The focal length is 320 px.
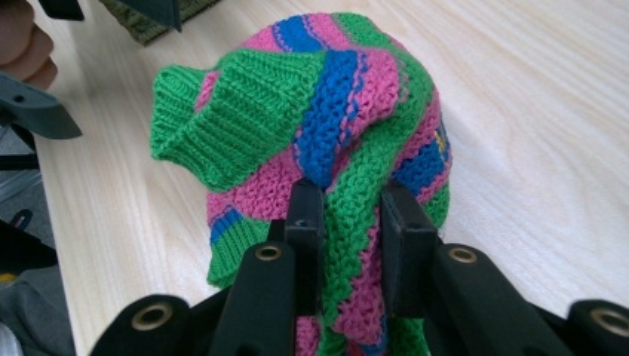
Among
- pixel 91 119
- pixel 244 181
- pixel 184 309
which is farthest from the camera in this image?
pixel 91 119

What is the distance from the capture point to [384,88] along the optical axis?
3.31 inches

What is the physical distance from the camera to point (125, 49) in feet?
0.88

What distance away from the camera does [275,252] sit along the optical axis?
71 mm

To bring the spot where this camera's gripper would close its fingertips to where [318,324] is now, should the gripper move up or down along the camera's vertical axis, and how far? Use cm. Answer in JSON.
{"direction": "down", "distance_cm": 3.4}

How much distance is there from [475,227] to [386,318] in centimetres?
8.0

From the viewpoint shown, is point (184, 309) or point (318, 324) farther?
point (318, 324)

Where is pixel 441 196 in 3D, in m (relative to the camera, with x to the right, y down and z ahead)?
(0.045, 0.006, 0.114)

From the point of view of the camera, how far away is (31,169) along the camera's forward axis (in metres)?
1.23

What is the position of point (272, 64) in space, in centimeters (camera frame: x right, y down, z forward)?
(-1.2, -3.2, 9.1)

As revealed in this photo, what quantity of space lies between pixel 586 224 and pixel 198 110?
0.536 ft

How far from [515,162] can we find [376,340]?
0.12m

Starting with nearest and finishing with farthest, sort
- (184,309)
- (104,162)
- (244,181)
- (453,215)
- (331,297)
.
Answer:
(184,309), (331,297), (244,181), (453,215), (104,162)

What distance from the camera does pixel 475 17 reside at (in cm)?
19.4

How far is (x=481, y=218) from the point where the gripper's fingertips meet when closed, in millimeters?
79

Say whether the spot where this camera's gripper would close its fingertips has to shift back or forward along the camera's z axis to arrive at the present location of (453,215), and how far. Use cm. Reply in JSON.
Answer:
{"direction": "forward", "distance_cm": 4.0}

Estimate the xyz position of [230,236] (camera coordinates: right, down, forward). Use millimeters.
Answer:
(-32, 22, 124)

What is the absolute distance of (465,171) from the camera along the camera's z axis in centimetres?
15.9

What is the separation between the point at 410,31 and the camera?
0.661 feet

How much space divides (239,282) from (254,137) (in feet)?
0.16

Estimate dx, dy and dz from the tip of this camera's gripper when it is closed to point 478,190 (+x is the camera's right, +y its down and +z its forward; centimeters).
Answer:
(7.0, -0.3, 4.2)

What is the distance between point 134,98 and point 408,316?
0.809 feet

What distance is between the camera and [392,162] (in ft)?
0.31

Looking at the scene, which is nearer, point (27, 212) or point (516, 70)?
point (516, 70)

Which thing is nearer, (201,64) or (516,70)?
(516,70)

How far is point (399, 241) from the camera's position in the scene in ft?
0.24

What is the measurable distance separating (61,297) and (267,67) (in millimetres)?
324
